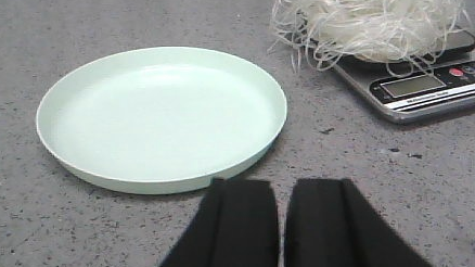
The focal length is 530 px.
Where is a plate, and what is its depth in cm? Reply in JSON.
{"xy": [159, 116], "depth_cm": 42.1}
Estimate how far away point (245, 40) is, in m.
0.553
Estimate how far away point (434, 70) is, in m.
0.472
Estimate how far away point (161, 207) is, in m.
0.340
